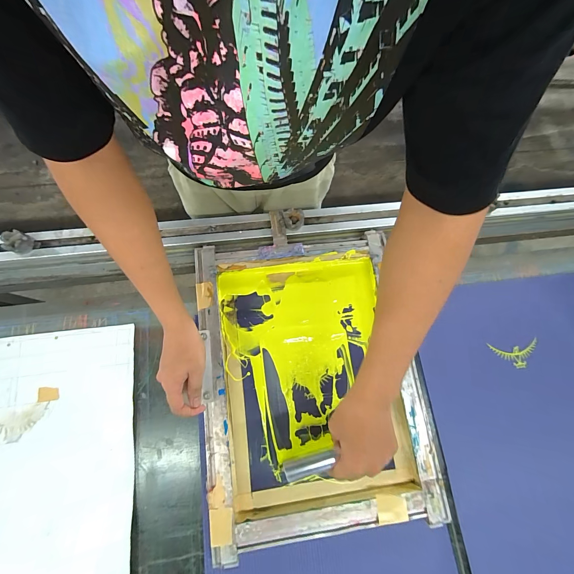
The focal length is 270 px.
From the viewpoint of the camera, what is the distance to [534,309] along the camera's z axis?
580 mm

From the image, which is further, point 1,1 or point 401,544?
point 401,544

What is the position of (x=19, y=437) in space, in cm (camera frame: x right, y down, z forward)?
(-44.7, 25.1, 44.6)

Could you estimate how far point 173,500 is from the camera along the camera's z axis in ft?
1.459

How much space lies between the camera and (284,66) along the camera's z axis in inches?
8.28

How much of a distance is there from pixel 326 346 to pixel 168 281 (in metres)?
0.303

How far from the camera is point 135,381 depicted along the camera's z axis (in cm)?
47.6

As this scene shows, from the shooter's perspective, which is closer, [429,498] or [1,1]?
[1,1]

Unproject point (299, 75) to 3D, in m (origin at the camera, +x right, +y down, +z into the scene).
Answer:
(0.010, -0.170, 0.218)

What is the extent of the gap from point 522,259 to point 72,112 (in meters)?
0.806

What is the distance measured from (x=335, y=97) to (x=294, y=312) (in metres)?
0.360

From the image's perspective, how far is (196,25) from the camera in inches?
7.58

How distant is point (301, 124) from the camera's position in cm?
27.7

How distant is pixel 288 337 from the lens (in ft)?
1.695

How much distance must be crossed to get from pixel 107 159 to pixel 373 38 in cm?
28.6

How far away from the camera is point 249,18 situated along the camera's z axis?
19.2 centimetres

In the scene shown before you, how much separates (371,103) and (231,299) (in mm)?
381

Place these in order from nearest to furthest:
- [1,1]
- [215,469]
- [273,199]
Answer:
[1,1] → [215,469] → [273,199]

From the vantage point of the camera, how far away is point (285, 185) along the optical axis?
565 millimetres

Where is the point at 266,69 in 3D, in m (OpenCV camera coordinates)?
(-0.017, -0.176, 0.218)

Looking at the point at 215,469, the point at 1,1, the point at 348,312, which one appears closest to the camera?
the point at 1,1

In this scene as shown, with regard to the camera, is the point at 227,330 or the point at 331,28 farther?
the point at 227,330

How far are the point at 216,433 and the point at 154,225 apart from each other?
0.339 metres
